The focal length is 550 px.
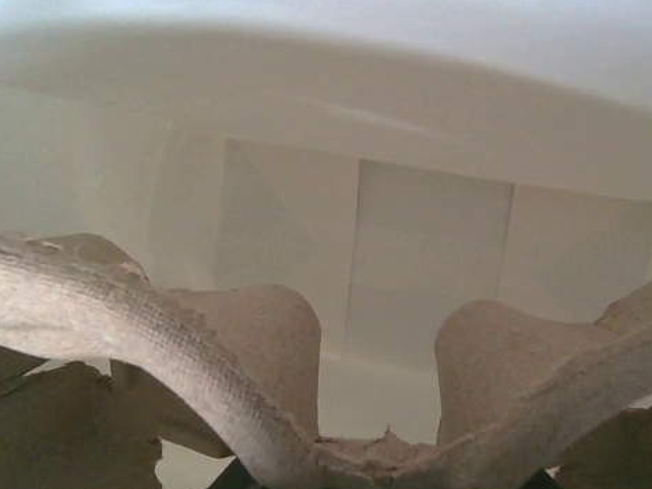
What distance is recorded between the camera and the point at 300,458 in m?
0.066

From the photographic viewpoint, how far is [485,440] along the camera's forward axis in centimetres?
6.1

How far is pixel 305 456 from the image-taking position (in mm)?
66

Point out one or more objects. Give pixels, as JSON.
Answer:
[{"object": "pulp cup carrier", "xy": [207, 326]}]

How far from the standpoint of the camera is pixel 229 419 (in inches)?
2.57

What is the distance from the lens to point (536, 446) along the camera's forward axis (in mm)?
60

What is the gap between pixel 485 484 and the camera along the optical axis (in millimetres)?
61
